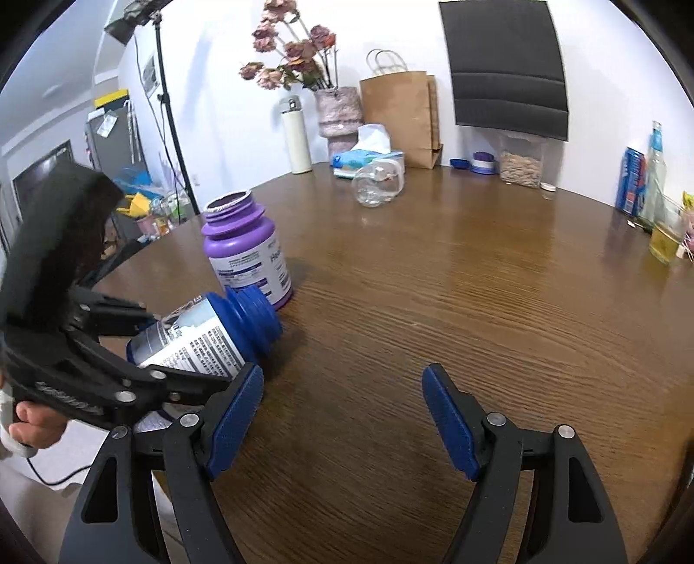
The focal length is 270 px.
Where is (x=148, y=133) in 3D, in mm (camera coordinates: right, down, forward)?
(-1742, -1440, 1575)

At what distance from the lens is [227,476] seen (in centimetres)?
11.6

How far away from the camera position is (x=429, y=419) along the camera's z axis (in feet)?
0.436

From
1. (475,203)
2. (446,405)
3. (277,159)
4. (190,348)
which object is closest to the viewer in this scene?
(446,405)

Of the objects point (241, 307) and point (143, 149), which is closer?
point (241, 307)

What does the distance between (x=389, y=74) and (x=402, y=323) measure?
0.663m

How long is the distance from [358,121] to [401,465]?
2.501ft

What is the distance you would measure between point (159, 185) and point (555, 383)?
2755 mm

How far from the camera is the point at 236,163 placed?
1.129 m

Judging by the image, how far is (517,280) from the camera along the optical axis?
21.4cm

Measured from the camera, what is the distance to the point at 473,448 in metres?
0.060

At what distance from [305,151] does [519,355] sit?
726 millimetres

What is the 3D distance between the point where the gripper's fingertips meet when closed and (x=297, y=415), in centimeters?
4.9

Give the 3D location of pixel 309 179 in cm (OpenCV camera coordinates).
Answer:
(-8.5, -29.0, 62.3)

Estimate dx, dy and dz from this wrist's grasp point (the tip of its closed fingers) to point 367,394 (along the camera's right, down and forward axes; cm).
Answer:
(1.4, 2.4, 2.4)

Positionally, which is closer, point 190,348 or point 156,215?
point 190,348

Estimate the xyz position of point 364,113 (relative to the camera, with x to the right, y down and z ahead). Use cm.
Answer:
(5.9, -50.7, 62.0)

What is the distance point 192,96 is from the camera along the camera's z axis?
3.294 feet

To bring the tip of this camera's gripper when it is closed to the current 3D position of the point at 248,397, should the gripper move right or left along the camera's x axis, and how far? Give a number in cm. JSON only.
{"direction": "left", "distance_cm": 3.7}

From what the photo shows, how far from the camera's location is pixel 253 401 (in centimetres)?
9.6

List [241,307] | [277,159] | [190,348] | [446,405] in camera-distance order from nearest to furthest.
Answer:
[446,405] < [190,348] < [241,307] < [277,159]

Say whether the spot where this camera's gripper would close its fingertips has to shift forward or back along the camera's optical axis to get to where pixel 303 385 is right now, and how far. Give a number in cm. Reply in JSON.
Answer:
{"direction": "forward", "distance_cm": 3.5}

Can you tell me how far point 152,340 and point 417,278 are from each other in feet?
0.704

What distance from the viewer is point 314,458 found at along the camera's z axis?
0.124m

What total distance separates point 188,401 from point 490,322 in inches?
8.05

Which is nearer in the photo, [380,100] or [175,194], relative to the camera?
[380,100]

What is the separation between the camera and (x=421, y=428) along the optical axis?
129 millimetres
